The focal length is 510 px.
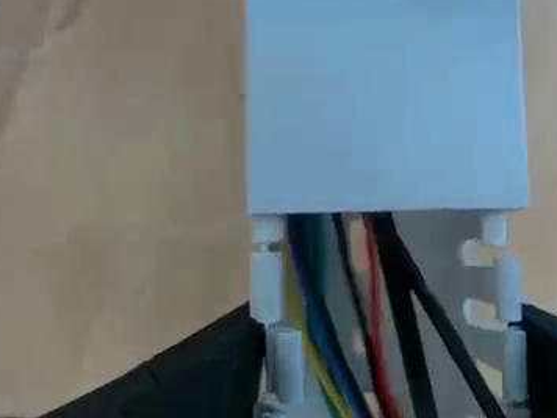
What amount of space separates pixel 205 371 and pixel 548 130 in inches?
7.48

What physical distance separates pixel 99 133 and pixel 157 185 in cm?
2.5

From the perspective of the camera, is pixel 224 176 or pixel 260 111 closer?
pixel 260 111

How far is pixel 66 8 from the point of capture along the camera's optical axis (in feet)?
0.579

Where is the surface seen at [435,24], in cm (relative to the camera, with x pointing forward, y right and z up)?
(9.3, 3.0, 3.5)

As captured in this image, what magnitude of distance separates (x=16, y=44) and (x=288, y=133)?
4.96 inches

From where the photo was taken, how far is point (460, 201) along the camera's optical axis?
0.294 ft

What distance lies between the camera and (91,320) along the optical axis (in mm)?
178

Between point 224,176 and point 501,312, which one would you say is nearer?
point 501,312

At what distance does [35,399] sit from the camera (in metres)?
0.175

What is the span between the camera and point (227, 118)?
18.4cm

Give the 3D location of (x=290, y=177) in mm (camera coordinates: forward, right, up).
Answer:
(90, 2, 5)

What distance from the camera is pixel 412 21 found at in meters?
0.094

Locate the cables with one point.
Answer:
[338, 362]

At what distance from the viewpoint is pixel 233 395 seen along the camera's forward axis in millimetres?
78

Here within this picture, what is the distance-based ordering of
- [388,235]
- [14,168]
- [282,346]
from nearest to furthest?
[282,346], [388,235], [14,168]

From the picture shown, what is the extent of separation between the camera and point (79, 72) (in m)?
0.177
